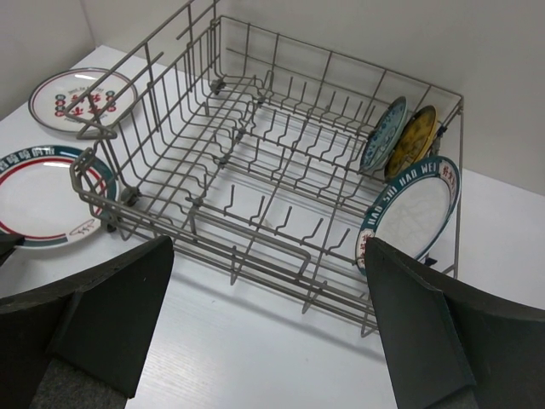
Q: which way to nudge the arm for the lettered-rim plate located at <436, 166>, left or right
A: The side of the gripper that the lettered-rim plate located at <436, 166> is on is the right.
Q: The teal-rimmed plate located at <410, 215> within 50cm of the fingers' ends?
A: yes
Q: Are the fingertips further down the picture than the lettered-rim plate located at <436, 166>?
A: Yes.
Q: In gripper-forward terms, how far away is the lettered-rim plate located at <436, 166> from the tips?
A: In the pointing direction, the distance still to close between the jaws and the lettered-rim plate located at <436, 166> is 0.263m.
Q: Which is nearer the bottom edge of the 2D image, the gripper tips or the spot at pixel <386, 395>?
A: The spot at pixel <386, 395> is closer to the bottom edge than the gripper tips.
